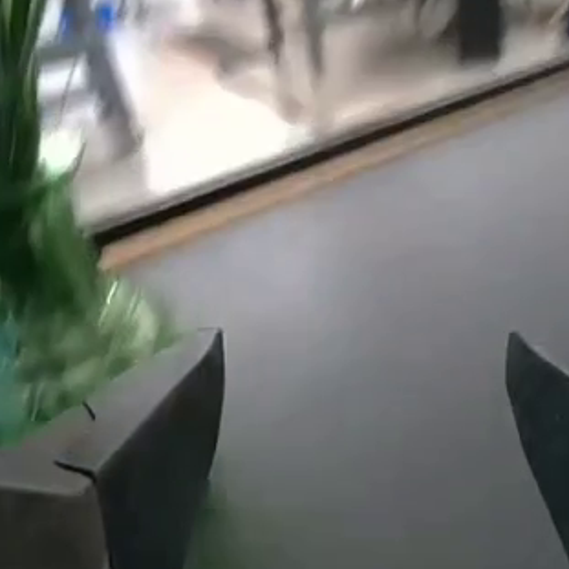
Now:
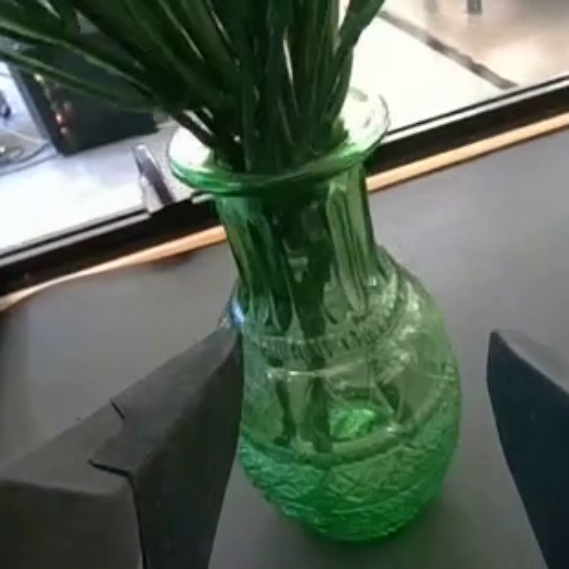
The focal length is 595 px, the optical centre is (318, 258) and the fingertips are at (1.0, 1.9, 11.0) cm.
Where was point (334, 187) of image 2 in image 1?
[43, 206]
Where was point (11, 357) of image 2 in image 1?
out of view
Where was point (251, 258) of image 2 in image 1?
out of view
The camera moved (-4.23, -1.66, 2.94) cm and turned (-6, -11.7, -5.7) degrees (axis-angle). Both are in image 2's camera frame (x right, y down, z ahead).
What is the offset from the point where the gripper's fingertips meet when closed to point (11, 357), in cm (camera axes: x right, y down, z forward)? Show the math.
Same point in image 1: out of view, so can't triangulate
Depth by eye ≈ 29.9 cm
Right of the camera = (x - centre x) × depth / focal length = (11 - 318) × 29.9 / 595 = -15.4 cm
Down from the camera = (y - centre y) × depth / focal length = (357 - 258) × 29.9 / 595 = 5.0 cm
From the fingertips = (right, down, depth) - fingertips = (-15.4, 5.0, 29.9) - (1.0, 1.9, 11.0) = (-16.4, 3.1, 18.9) cm
Between the fingers? no
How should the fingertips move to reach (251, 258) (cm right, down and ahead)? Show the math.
Same point in image 1: out of view, so can't triangulate
Depth by eye ≈ 13.8 cm
Right of the camera = (x - centre x) × depth / focal length = (251 - 318) × 13.8 / 595 = -1.6 cm
Down from the camera = (y - centre y) × depth / focal length = (258 - 258) × 13.8 / 595 = 0.0 cm
From the fingertips = (right, down, depth) - fingertips = (-1.6, 0.0, 13.8) - (1.0, 1.9, 11.0) = (-2.6, -1.9, 2.8) cm
Between the fingers? no
